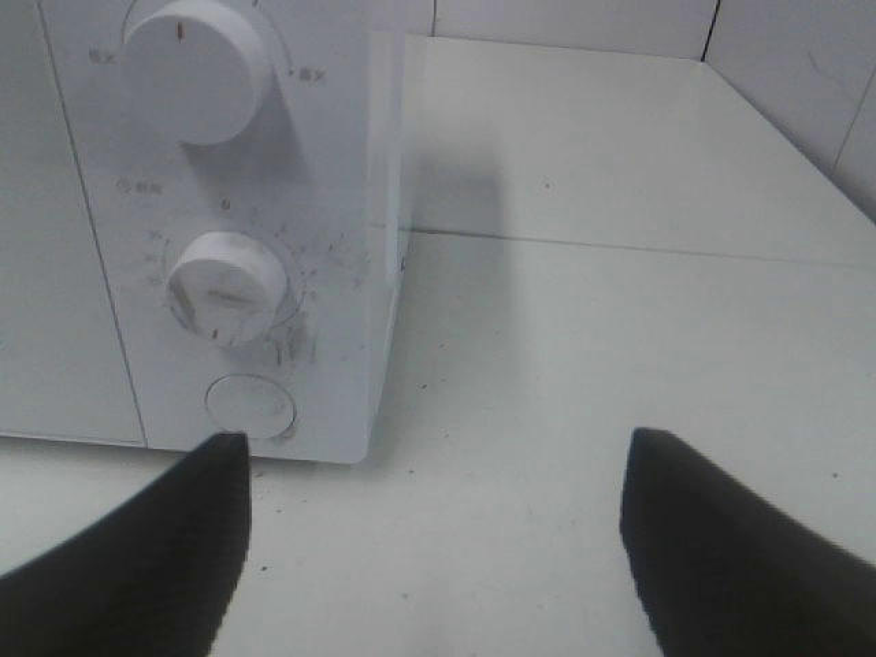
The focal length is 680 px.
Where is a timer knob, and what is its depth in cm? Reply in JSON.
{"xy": [226, 284], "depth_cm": 22.5}
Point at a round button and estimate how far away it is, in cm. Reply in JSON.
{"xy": [251, 404], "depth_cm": 27.5}
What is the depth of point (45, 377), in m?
0.274
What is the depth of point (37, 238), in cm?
23.9
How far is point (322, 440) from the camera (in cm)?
28.5
